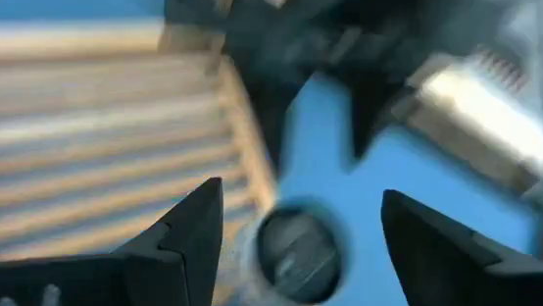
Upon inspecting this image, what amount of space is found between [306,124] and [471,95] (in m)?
0.317

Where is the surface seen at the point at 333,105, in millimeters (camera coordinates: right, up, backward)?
(84, 63, -418)

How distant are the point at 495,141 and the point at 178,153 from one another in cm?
46.4

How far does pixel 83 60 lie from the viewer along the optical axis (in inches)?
12.84

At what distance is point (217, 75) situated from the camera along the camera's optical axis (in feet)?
1.226

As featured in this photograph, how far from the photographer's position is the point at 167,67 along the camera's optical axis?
36.1cm

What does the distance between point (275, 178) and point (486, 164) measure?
32.1 cm

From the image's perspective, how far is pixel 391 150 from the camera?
1.365 ft

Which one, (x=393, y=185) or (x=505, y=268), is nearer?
(x=505, y=268)

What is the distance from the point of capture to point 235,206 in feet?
1.059

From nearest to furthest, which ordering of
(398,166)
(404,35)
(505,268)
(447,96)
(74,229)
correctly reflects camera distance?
1. (505,268)
2. (404,35)
3. (74,229)
4. (398,166)
5. (447,96)

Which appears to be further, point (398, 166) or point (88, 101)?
point (398, 166)

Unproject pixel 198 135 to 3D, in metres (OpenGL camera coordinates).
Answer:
(-0.077, 0.018, -0.339)

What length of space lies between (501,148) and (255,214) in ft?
1.318

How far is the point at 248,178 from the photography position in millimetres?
336

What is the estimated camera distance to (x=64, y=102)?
312 millimetres

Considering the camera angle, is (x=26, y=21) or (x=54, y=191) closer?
(x=54, y=191)

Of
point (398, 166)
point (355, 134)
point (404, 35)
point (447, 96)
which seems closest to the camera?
point (404, 35)

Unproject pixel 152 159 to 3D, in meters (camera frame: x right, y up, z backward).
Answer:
(-0.117, -0.006, -0.316)

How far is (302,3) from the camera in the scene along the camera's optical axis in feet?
0.555

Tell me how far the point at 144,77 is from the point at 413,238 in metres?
0.332

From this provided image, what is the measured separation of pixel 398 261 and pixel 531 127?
60.4 cm

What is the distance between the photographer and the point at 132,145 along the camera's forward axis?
31.5cm
